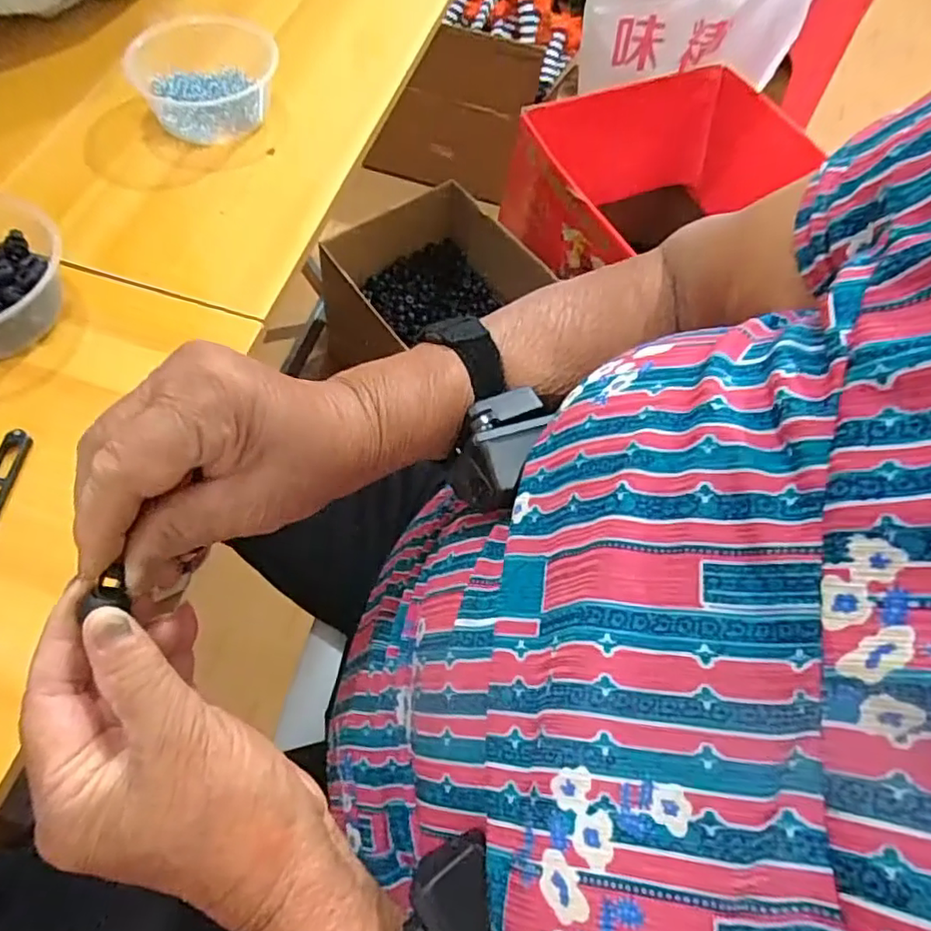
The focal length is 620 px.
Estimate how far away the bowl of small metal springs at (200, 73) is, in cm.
60.3
